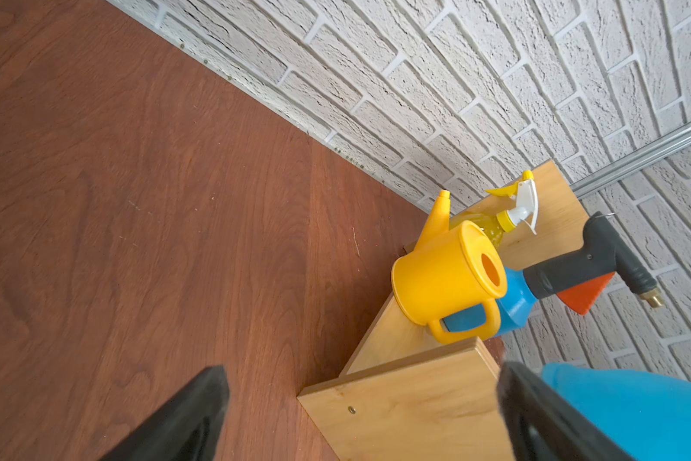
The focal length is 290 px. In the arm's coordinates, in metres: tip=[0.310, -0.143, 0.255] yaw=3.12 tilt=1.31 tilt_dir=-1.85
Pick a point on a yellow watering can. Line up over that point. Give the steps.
Yellow watering can: at (448, 277)
Where the gripper would land: (154, 443)
Error right in the picture ≈ 0.213 m
Error up in the picture ≈ 0.151 m
Picture right, in the arm's axes = (cos(yaw), sin(yaw)) = (cos(3.12), sin(3.12)) = (-1.000, 0.022)
Picture up, in the arm's axes = (-sin(yaw), cos(yaw)) = (-0.022, -1.000)
Move = error right · picture right + error up · picture up = 0.213 · (-1.000, 0.022) + 0.151 · (-0.022, -1.000) = (-0.216, -0.146) m
Target = tip + move = (0.310, -0.143) + (-0.216, -0.146) = (0.094, -0.289) m
Length of the move = √((-0.216)² + (-0.146)²) = 0.261 m
Lined up before moving (within 0.02 m)? 0.261 ≥ 0.02, so no
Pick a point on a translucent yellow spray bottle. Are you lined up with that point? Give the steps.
Translucent yellow spray bottle: at (500, 223)
Where the gripper would land: (154, 443)
Error right in the picture ≈ 0.324 m
Error up in the picture ≈ 0.264 m
Picture right, in the arm's axes = (cos(yaw), sin(yaw)) = (cos(3.12), sin(3.12)) = (-1.000, 0.022)
Picture up, in the arm's axes = (-sin(yaw), cos(yaw)) = (-0.022, -1.000)
Move = error right · picture right + error up · picture up = 0.324 · (-1.000, 0.022) + 0.264 · (-0.022, -1.000) = (-0.330, -0.257) m
Target = tip + move = (0.310, -0.143) + (-0.330, -0.257) = (-0.020, -0.400) m
Length of the move = √((-0.330)² + (-0.257)²) = 0.418 m
Lined up (within 0.02 m)? 0.418 ≥ 0.02, so no
